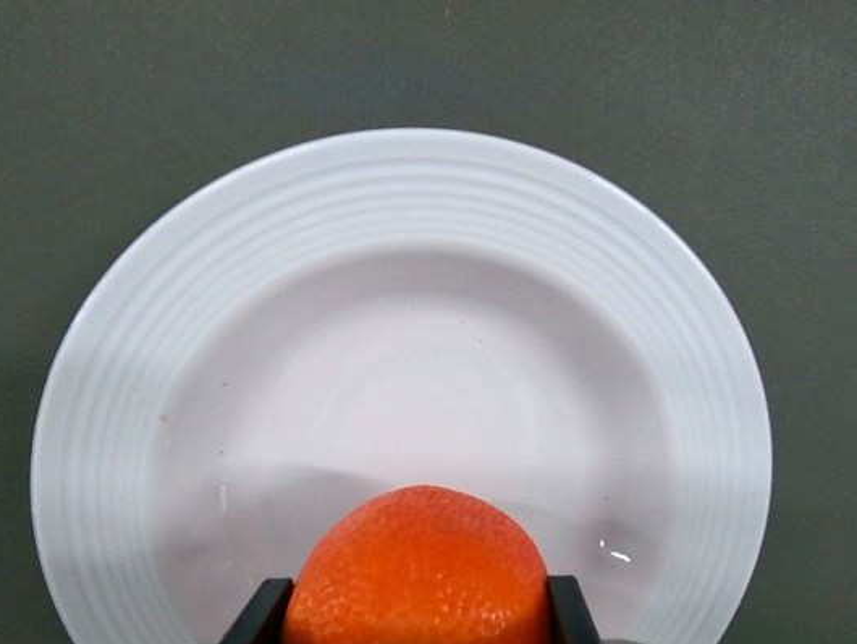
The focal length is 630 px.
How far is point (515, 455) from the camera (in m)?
0.211
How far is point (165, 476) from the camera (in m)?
0.187
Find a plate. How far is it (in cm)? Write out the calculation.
Position in the image: (379, 311)
Edge pixels: (38, 415), (764, 399)
Apparent span = √((764 − 38)² + (415 − 399)²) = 726 px
Real span ≈ 21.1 cm
Distance = focal length × real span ÷ apparent span = 630 × 21.1 ÷ 726 = 18.3 cm
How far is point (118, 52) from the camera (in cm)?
17.9
